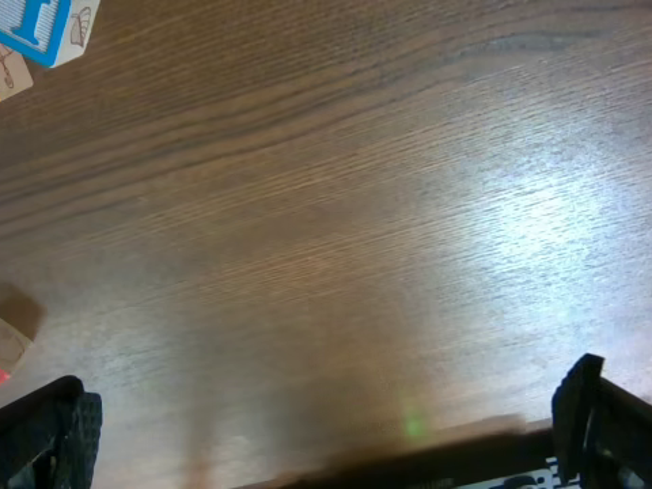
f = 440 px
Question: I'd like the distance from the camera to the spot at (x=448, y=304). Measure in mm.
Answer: about 298 millimeters

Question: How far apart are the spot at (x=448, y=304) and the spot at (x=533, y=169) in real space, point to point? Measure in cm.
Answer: about 10.2 centimeters

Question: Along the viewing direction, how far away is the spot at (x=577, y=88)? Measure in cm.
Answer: about 22.6 centimeters

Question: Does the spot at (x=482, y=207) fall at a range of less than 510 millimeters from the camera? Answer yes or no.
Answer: yes

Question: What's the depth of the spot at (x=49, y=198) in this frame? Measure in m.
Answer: about 0.236 meters

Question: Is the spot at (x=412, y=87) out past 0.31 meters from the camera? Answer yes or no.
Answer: no

